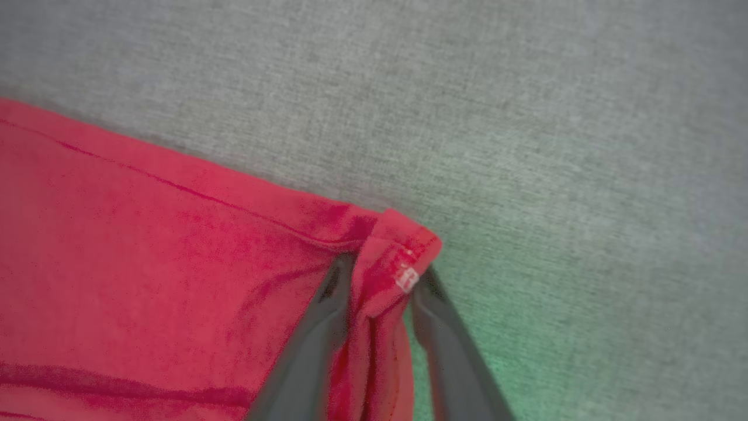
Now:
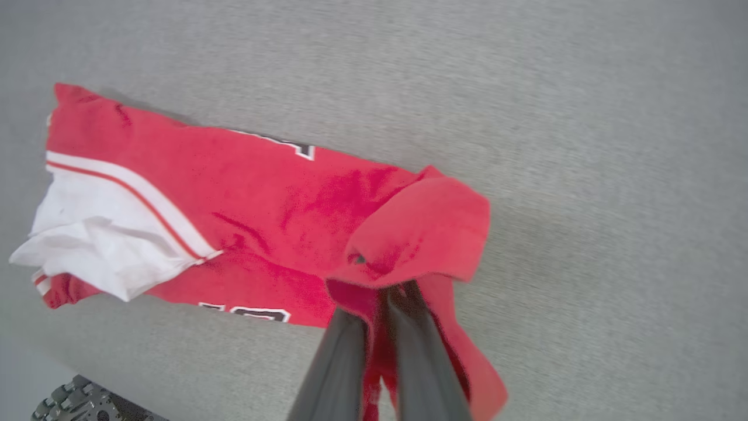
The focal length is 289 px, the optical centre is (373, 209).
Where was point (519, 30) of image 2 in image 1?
[587, 90]
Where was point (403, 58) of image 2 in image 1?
[338, 149]
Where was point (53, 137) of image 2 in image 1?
out of view
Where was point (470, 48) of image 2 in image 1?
[484, 129]
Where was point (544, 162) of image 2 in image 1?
[615, 385]
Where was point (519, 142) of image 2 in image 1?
[571, 348]
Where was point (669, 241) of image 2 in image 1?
out of view
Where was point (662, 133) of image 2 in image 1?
out of view
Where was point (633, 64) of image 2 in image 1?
out of view
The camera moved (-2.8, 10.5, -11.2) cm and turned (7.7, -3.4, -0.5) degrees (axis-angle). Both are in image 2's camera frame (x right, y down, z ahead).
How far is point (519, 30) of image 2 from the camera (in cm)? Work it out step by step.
Match in image 1: (587, 90)
Lens distortion: small
Without the rotation = (587, 90) rotated by (-7.7, 3.4, 0.5) degrees = (605, 131)
Parallax in y = 131 - 30 = 101 px
Pixels from centre = 131 - 209 = -78 px
Depth = (focal length × move down - pixels from centre × move ahead) / parallax = (289 × 10.5 - (-78) × (-11.2)) / 101 = (3034.5 - 873.6) / 101 = 2160.9 / 101 = 21.4 cm
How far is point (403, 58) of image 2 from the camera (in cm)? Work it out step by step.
Match in image 1: (338, 149)
Lens distortion: small
Without the rotation = (338, 149) rotated by (-7.7, 3.4, 0.5) degrees = (356, 189)
Parallax in y = 189 - 58 = 131 px
Pixels from centre = 189 - 209 = -20 px
Depth = (focal length × move down - pixels from centre × move ahead) / parallax = (289 × 10.5 - (-20) × (-11.2)) / 131 = (3034.5 - 224) / 131 = 2810.5 / 131 = 21.5 cm
